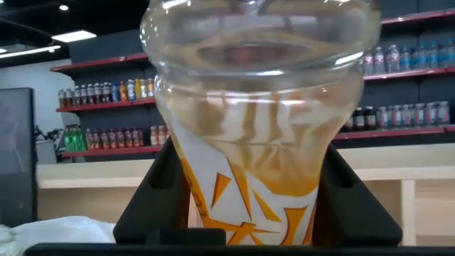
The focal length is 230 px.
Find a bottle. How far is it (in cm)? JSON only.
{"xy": [405, 60], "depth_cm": 154.1}
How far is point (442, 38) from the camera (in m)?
1.504
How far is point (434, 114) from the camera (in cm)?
157.5
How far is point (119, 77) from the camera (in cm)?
217.4
